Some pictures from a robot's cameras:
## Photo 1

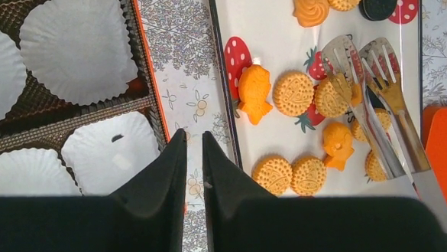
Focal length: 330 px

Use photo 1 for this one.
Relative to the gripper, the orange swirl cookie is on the right.
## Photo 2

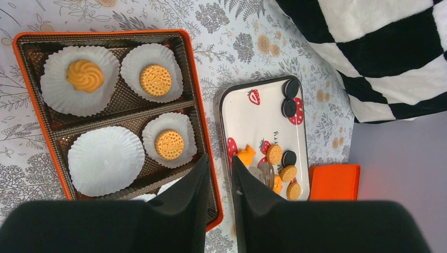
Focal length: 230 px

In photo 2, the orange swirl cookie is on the left.
